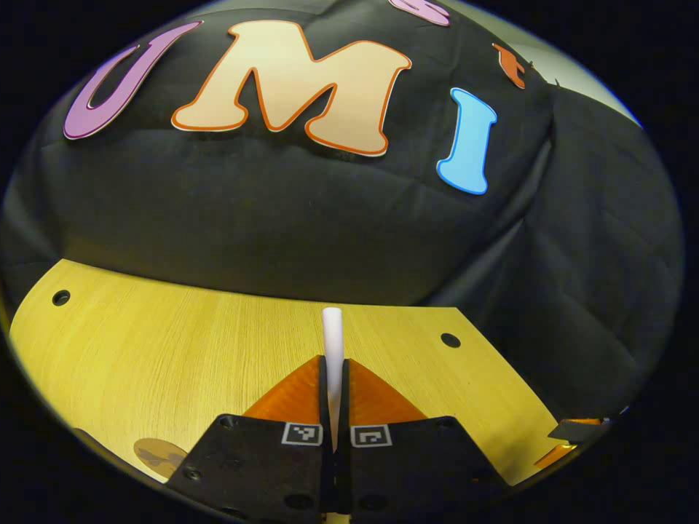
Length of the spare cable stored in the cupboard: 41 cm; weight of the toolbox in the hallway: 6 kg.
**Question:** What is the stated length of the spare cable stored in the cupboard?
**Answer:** The stated length of the spare cable is 41 cm.

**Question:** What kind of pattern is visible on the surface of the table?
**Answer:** The table has a light wood-grain pattern.

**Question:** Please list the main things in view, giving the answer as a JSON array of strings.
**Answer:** ["letter cutouts", "black cloth", "wooden tabletop", "gripper", "white stick-like object"]

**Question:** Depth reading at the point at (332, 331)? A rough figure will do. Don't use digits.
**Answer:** one hundred thirty-seven millimetres

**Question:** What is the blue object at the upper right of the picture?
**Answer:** A letter I cutout

